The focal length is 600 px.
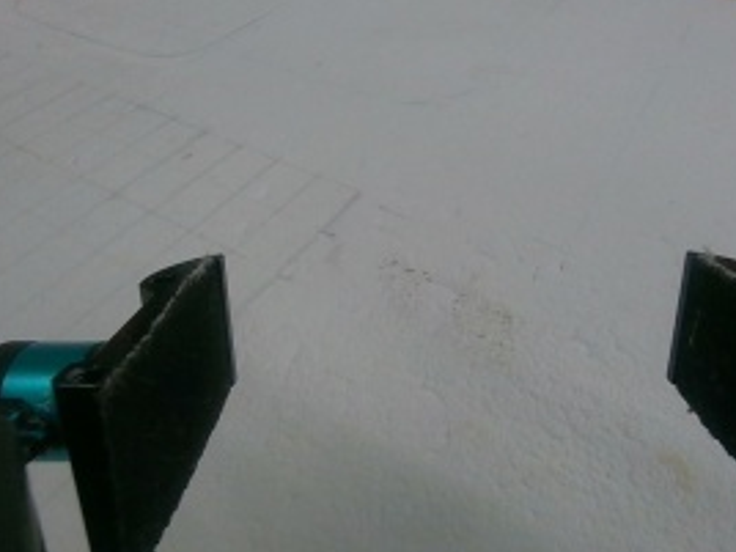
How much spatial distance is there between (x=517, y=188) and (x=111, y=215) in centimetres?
14.8

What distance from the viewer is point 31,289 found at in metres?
0.193

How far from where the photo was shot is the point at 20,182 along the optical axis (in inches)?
9.09

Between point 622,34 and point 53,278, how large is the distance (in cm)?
28.9

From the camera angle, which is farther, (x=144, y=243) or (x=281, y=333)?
(x=144, y=243)

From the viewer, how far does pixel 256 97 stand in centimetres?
27.0

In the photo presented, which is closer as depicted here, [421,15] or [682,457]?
[682,457]

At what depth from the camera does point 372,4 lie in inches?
13.26

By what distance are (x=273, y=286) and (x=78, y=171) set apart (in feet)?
0.343

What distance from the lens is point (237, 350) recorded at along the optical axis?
0.174 m

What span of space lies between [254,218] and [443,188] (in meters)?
0.070

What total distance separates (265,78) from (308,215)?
103mm

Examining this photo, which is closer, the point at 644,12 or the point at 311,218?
the point at 311,218

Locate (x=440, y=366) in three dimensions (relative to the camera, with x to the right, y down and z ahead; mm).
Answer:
(21, 25, 167)

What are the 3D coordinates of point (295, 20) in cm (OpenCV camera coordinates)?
(-3.9, -13.9, 32.4)

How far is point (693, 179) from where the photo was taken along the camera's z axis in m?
0.221

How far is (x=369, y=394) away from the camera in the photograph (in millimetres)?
162

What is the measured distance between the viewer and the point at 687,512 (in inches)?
5.41

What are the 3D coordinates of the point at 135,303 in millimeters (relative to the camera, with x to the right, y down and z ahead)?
(-71, 8, 186)

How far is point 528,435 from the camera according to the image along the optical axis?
0.499ft

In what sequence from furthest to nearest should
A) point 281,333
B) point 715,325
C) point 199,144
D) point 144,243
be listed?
point 199,144
point 144,243
point 281,333
point 715,325

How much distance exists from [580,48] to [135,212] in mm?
226

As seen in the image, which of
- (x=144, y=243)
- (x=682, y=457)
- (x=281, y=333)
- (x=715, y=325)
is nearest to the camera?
(x=715, y=325)
